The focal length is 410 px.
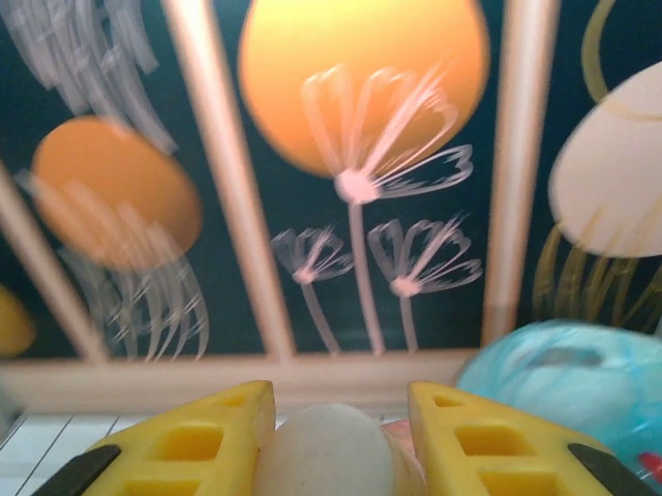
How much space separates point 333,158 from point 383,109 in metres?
0.084

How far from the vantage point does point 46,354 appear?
29.55 inches

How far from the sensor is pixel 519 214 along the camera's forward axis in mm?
524

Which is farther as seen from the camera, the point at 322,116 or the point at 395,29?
the point at 322,116

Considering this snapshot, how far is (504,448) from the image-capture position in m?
0.072

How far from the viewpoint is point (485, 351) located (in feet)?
1.317

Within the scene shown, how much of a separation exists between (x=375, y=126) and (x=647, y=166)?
12.73 inches

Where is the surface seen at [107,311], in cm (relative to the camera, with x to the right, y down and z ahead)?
(-37.4, 9.9, 67.9)

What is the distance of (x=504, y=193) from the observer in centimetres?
51.1

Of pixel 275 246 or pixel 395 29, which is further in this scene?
pixel 275 246

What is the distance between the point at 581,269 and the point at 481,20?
0.355m

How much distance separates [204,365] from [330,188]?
41.4 centimetres

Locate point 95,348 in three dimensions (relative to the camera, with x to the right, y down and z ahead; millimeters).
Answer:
(-424, 174, 731)

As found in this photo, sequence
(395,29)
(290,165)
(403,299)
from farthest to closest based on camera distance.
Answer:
(403,299) > (290,165) > (395,29)

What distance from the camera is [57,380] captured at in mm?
787

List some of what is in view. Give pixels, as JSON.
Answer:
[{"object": "pink bottle", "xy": [326, 460]}]

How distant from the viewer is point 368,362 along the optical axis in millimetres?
689

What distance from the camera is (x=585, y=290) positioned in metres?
0.577
